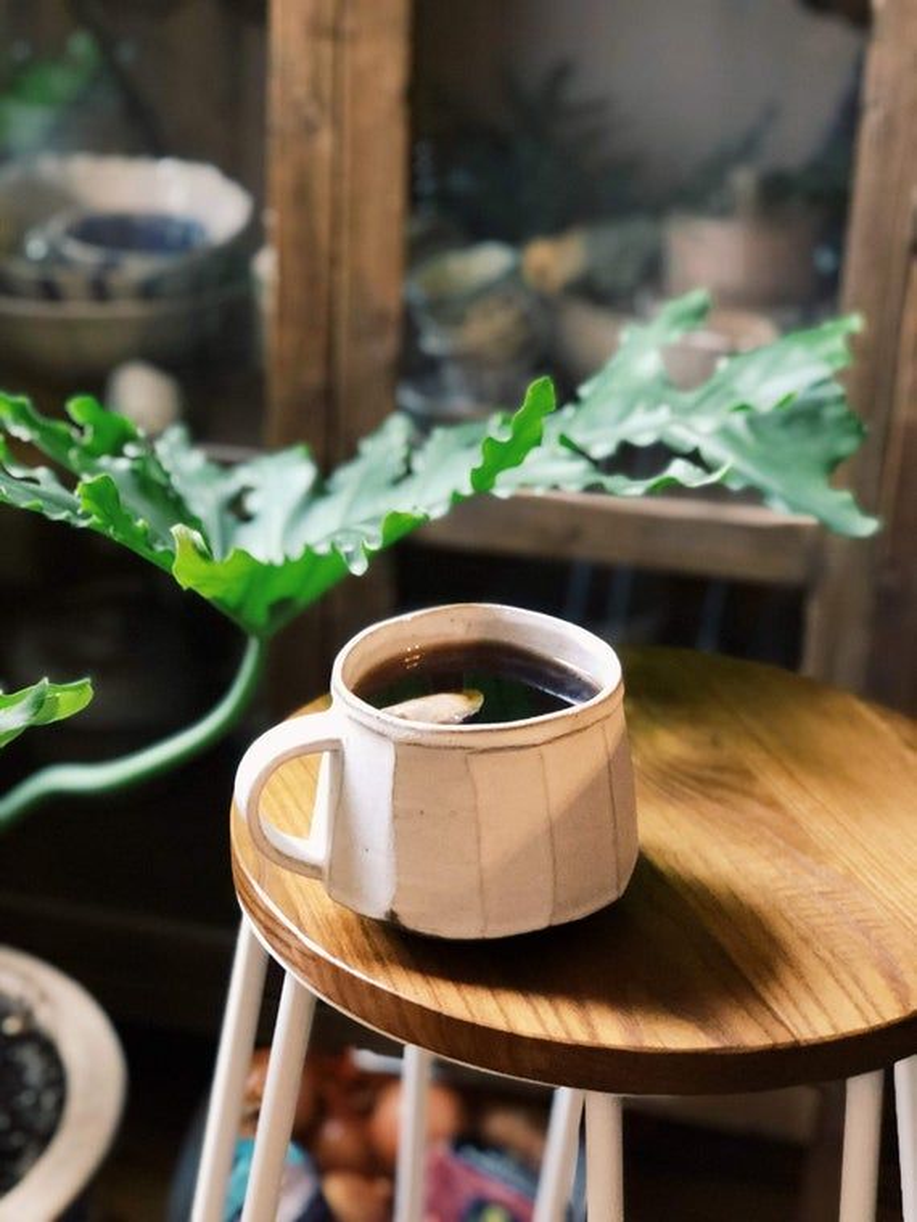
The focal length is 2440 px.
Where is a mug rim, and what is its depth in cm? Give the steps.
Location: (483, 727)
Edge pixels: (332, 685), (618, 672)
Size in the image = √((618 - 332)² + (685 - 672)²) = 286 px
True size ≈ 8.8 cm
Depth = focal length · true size / size in the image = 2440 · 8.8 / 286 = 75.1 cm
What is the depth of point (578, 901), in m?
0.752
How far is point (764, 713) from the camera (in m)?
0.876
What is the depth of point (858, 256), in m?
1.041
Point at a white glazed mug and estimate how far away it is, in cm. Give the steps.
Location: (460, 790)
Edge pixels: (235, 793), (631, 787)
Size in the image = √((631 - 235)² + (793 - 787)²) = 396 px
True size ≈ 12.1 cm
Depth = focal length · true size / size in the image = 2440 · 12.1 / 396 = 74.6 cm
